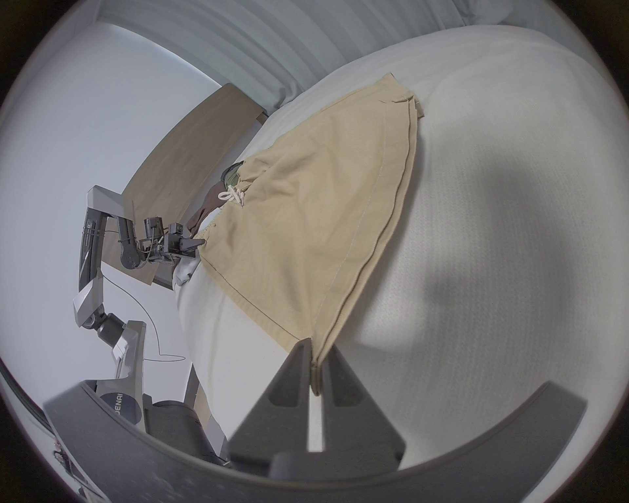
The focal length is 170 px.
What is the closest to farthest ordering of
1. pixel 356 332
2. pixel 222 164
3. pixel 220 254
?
pixel 356 332 → pixel 220 254 → pixel 222 164

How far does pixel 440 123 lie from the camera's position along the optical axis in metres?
0.111

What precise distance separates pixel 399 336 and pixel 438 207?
0.273ft

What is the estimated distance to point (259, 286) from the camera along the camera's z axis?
0.562 ft

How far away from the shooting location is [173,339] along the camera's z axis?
2.673 feet

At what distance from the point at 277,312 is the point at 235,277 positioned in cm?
10.3

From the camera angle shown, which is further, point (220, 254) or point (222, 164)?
point (222, 164)

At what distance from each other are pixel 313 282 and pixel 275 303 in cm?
4.8

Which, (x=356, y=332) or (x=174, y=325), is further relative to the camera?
(x=174, y=325)

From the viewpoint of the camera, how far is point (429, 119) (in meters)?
0.121

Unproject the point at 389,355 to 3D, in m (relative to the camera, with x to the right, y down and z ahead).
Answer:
(0.042, 0.057, 0.081)

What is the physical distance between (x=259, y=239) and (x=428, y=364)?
201 mm

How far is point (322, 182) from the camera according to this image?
0.519 feet

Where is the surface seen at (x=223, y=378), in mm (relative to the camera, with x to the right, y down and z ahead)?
(-111, 155, 165)

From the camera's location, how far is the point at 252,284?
181 millimetres

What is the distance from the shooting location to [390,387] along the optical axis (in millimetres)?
72

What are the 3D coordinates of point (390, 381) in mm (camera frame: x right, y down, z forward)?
(42, 70, 74)

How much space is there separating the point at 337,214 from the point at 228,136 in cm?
131.0

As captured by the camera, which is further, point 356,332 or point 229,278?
point 229,278

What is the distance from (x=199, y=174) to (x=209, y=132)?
1.076 ft

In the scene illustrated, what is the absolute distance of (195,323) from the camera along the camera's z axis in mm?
287

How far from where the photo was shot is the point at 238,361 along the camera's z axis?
16.1cm

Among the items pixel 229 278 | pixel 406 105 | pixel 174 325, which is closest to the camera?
pixel 406 105
